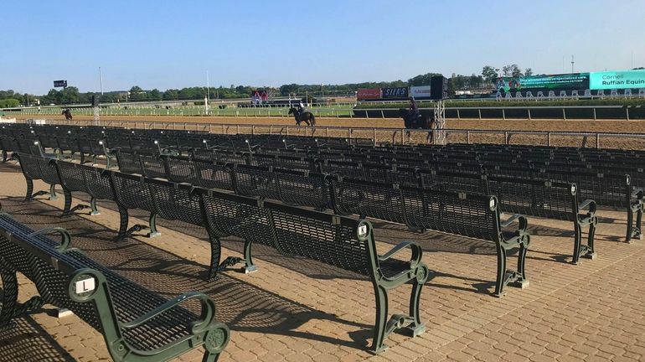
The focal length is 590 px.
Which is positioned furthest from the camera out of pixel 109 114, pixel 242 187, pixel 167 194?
pixel 109 114

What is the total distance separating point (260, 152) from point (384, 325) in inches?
386

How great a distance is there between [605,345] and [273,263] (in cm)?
345

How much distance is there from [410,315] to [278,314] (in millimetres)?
1131

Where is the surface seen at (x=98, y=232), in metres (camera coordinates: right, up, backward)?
(-3.00, -0.69, -7.89)

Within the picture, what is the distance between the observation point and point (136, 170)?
11.0 meters

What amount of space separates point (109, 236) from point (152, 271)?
6.22 ft

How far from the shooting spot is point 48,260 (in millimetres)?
3455

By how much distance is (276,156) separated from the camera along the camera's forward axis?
1044 cm

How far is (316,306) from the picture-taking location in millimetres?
5203

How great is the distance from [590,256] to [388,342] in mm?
3454

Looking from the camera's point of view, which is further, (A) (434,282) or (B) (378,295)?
(A) (434,282)

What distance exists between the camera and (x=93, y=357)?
13.7 feet

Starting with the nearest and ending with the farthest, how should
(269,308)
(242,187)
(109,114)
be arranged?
(269,308), (242,187), (109,114)

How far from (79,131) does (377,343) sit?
69.5 feet

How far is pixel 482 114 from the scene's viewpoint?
44.2m

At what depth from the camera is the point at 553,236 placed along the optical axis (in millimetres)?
7848

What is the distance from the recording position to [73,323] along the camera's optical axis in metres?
4.82

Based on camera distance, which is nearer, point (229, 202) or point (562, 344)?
point (562, 344)

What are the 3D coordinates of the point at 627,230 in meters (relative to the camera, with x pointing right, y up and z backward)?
(3.90, -0.63, -7.53)

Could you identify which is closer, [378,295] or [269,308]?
[378,295]

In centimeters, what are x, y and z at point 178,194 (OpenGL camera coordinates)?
(-161, -15, -659)

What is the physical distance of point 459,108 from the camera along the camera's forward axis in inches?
1821
